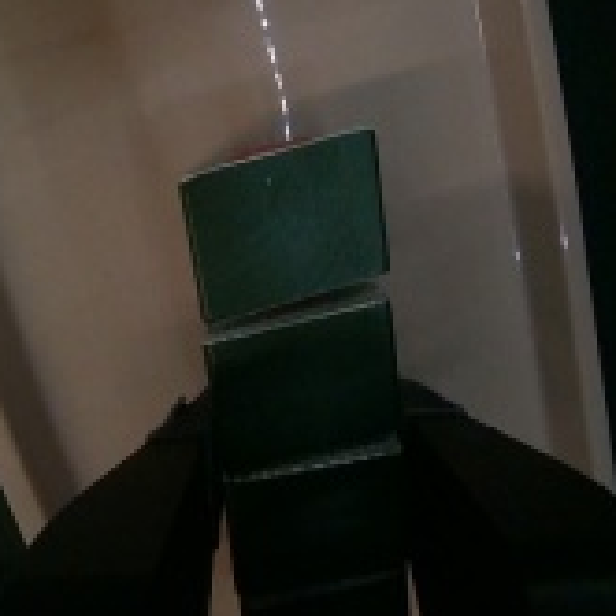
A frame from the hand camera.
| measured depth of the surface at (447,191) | 0.16 meters |
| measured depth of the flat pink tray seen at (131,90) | 0.14 meters |
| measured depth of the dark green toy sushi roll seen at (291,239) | 0.11 meters |
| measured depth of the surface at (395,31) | 0.15 meters |
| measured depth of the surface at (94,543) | 0.08 meters |
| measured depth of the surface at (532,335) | 0.17 meters |
